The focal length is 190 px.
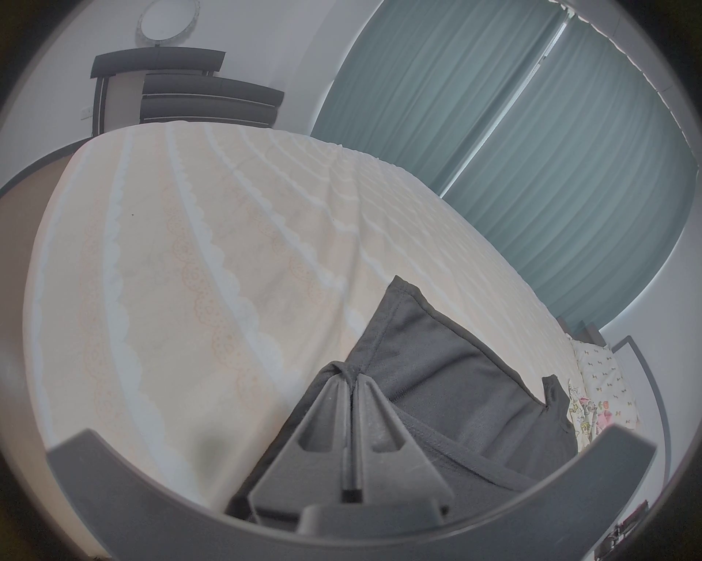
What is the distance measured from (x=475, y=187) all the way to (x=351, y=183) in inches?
51.34

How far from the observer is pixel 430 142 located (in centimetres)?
120.6

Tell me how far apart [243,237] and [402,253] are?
0.681 feet

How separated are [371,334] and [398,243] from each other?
18.2 centimetres

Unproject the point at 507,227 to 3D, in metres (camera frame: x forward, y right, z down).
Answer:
(1.120, 1.153, -0.393)

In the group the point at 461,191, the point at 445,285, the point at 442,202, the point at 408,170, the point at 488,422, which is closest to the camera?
the point at 488,422

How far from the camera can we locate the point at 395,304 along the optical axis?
0.178 m

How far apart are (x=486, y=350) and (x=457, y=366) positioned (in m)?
0.068

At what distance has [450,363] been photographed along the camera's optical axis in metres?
0.156

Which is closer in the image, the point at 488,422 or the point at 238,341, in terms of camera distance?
the point at 238,341

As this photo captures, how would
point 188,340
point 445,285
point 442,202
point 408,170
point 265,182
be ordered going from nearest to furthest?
point 188,340, point 265,182, point 445,285, point 442,202, point 408,170

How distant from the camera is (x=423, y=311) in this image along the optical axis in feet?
0.626

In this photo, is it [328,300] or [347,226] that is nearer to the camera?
[328,300]

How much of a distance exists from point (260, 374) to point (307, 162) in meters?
0.407

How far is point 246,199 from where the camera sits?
0.188 metres

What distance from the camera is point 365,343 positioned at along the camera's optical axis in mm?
139

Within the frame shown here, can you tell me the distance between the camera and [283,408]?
0.292 feet

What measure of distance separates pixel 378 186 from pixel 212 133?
41.3 cm

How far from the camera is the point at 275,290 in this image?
0.446ft

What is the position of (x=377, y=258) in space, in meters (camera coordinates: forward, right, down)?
(0.230, 0.033, -0.027)

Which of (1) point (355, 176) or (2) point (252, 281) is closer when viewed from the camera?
(2) point (252, 281)

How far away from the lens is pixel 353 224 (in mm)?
248

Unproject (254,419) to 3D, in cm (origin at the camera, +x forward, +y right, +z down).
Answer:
(7.8, -5.0, 7.2)
